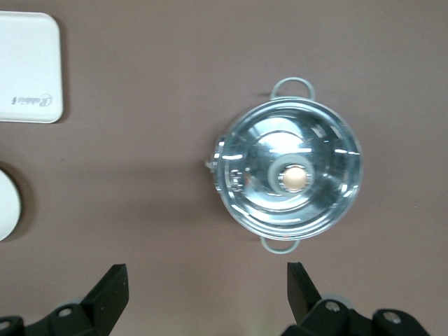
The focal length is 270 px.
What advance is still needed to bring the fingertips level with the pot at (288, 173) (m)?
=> Close to 0.242 meters.
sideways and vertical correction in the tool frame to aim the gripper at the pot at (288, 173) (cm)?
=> Move 10.6 centimeters right and 2.5 centimeters up.
